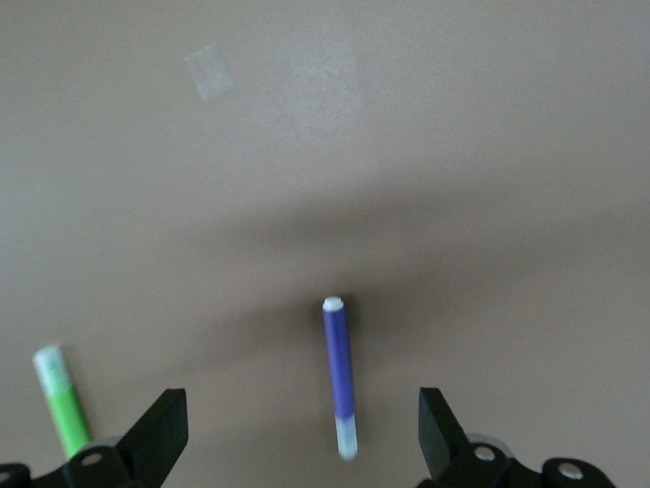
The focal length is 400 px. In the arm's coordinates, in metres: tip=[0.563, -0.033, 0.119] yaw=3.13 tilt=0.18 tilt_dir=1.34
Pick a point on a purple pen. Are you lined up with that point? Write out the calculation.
Purple pen: pixel (332, 305)
Where the gripper would land: (320, 287)
Gap right in the image ≈ 0.009 m
Gap up in the image ≈ -0.010 m
Image right, in the arm's axes = (cos(yaw), sin(yaw)) = (cos(3.13), sin(3.13)) = (-1.000, 0.012)
Image up, in the arm's axes = (-sin(yaw), cos(yaw)) = (-0.012, -1.000)
Move = gap right · image right + gap up · image up = 0.009 · (-1.000, 0.012) + (-0.010) · (-0.012, -1.000) = (-0.009, 0.010) m
New position = tip + move = (0.563, -0.033) + (-0.009, 0.010) = (0.554, -0.023) m
Distance to move = √((-0.009)² + 0.010²) = 0.013 m
Lined up (within 0.02 m)? 0.013 < 0.02, so yes
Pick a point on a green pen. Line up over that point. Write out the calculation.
Green pen: pixel (59, 391)
Where the gripper would land: (320, 287)
Gap right in the image ≈ -0.206 m
Gap up in the image ≈ -0.079 m
Image right, in the arm's axes = (cos(yaw), sin(yaw)) = (cos(3.13), sin(3.13)) = (-1.000, 0.012)
Image up, in the arm's axes = (-sin(yaw), cos(yaw)) = (-0.012, -1.000)
Move = gap right · image right + gap up · image up = -0.206 · (-1.000, 0.012) + (-0.079) · (-0.012, -1.000) = (0.207, 0.077) m
New position = tip + move = (0.563, -0.033) + (0.207, 0.077) = (0.770, 0.044) m
Distance to move = √(0.207² + 0.077²) = 0.221 m
Lined up before moving (within 0.02 m)? 0.221 ≥ 0.02, so no
